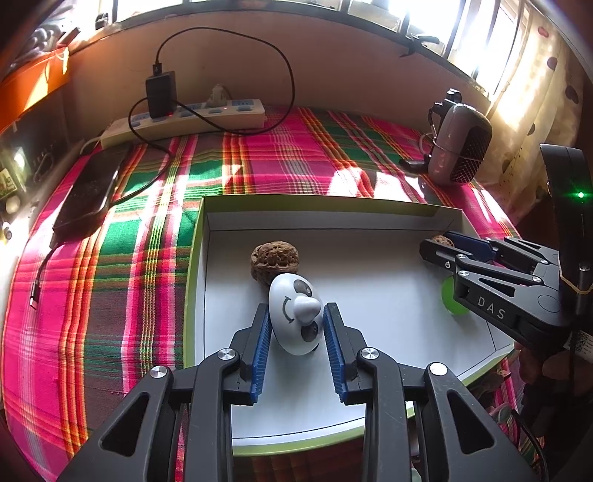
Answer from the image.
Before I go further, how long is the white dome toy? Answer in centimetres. 4.3 centimetres
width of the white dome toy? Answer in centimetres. 2.7 centimetres
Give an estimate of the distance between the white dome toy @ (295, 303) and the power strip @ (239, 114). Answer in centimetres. 27.2 centimetres
